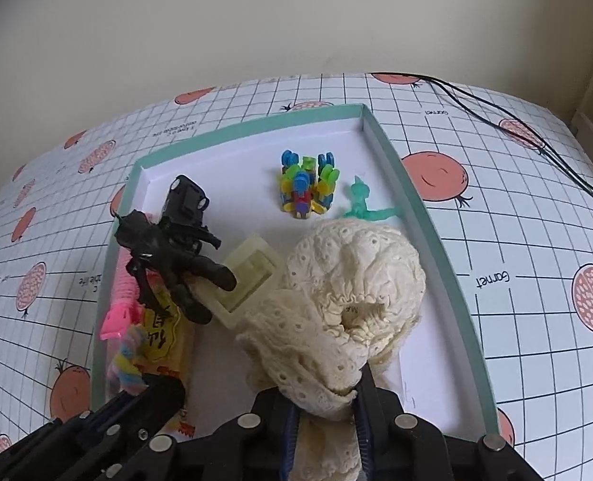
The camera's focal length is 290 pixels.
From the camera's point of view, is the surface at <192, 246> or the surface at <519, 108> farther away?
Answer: The surface at <519, 108>.
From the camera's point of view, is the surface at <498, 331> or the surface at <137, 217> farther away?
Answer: The surface at <137, 217>.
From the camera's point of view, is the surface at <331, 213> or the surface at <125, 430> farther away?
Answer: The surface at <331, 213>.
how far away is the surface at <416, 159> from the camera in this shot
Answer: 24.3 cm.
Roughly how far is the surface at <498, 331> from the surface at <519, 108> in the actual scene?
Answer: 34.5 cm.
